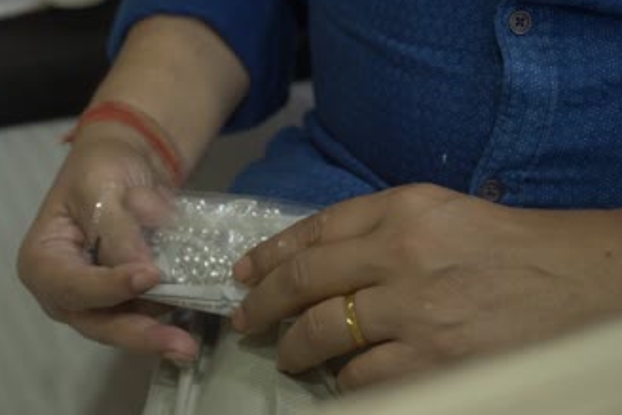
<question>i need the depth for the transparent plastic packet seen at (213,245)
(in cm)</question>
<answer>around 89.3 centimetres</answer>
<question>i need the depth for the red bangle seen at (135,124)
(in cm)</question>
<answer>around 96.1 centimetres</answer>
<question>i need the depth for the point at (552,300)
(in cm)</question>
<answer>around 79.7 centimetres</answer>
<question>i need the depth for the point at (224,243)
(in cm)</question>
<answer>around 89.5 centimetres</answer>
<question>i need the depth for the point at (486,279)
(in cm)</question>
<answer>around 80.5 centimetres</answer>
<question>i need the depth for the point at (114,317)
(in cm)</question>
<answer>around 89.2 centimetres</answer>
